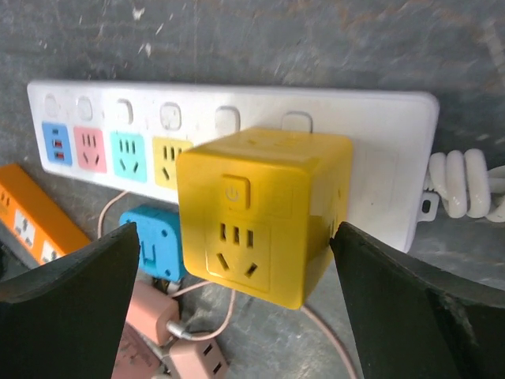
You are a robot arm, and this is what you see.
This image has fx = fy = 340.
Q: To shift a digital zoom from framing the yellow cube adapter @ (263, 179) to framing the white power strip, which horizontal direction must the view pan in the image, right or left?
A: Left
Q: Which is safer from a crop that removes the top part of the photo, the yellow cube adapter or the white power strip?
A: The yellow cube adapter
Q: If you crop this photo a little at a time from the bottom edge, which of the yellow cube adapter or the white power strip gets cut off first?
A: The yellow cube adapter
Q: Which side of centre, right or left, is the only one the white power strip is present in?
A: Left
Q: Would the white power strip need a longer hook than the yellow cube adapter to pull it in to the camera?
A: Yes
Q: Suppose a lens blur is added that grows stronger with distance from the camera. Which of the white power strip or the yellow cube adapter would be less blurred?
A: The yellow cube adapter
